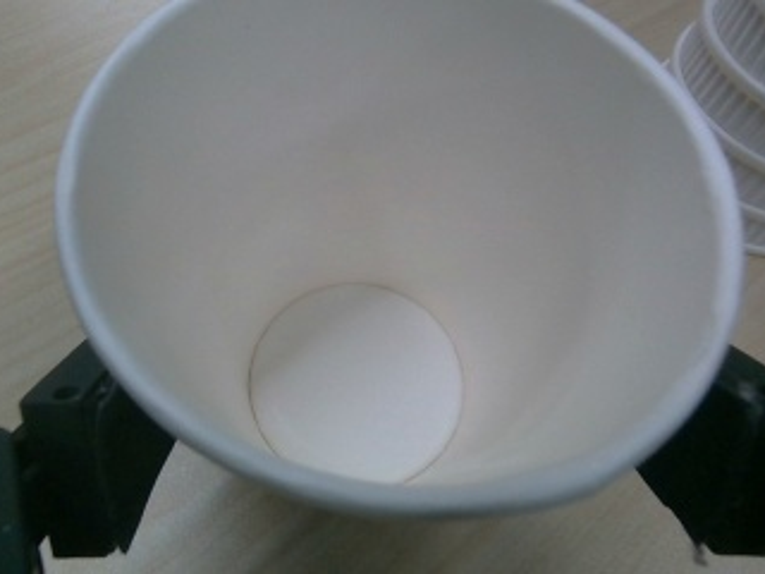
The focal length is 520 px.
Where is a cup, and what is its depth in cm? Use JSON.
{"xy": [393, 240], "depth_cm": 12.0}
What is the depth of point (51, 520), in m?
0.067
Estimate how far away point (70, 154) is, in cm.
6.2
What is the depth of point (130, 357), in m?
0.055
